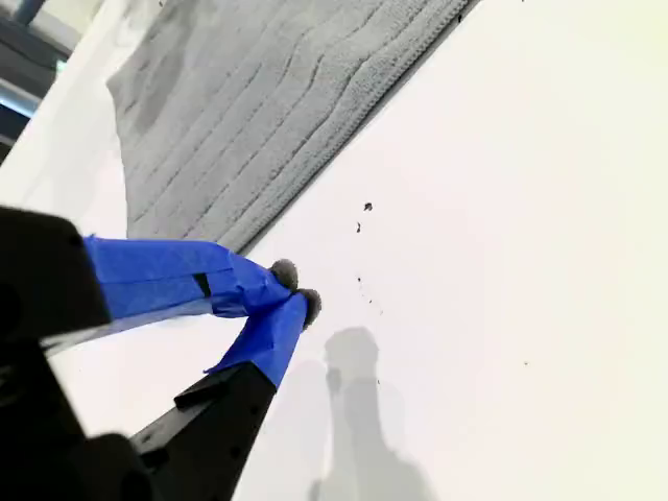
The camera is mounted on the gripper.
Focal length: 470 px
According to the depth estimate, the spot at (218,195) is 24 centimetres from the camera.
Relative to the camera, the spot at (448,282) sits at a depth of 14 centimetres.
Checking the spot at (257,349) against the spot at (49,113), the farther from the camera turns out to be the spot at (49,113).
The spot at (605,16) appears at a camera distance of 13 centimetres.
